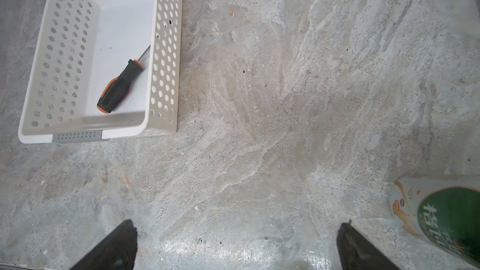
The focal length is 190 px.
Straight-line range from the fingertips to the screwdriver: 13.2 in.
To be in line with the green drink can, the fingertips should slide 6.1 in right.
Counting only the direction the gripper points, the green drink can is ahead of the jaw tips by 1.1 in.
